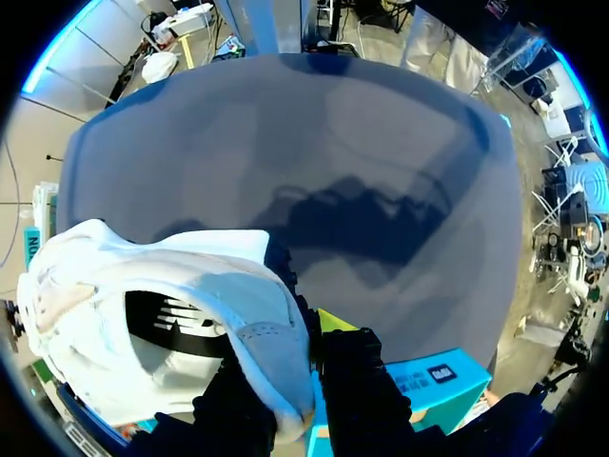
distance camera the spot at 343,155
Measure in inches. No need to be exact. Answer in JSON. Answer: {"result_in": 12}
Depth of the spot at 352,107 from the viewer (inches)? No need to be exact. Answer in JSON. Answer: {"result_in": 12}
what is distance of the spot at 206,79 to the camera
Measure in inches. No need to be exact. Answer in JSON. Answer: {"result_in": 12}
Where along the depth axis is the spot at 422,264, counting from the camera (inches)? No need to be exact. Answer in JSON. Answer: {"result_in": 12}
At what distance from the camera does the spot at 392,196 appear (inches)? No need to be exact. Answer in JSON. Answer: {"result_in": 12}
Tell me how far into the scene the spot at 471,223 sits, measured from the camera. Measure in inches. No need to be exact. Answer in JSON. Answer: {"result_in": 12}
